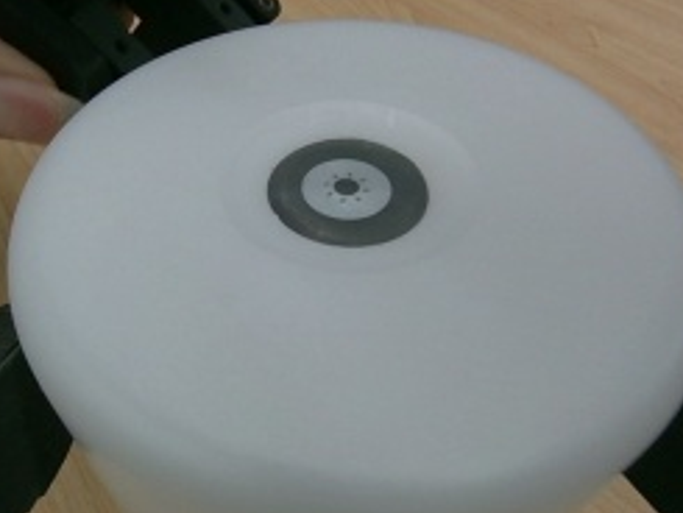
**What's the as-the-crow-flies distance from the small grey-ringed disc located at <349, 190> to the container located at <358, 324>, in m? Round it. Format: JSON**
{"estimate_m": 0.02}

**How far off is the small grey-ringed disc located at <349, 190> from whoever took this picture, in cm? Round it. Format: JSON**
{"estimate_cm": 7}

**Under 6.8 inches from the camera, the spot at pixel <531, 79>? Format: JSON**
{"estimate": true}

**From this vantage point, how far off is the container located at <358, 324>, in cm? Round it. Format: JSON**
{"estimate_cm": 6}

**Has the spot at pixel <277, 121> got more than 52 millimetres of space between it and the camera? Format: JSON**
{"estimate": true}

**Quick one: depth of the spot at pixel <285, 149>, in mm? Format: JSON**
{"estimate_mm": 73}

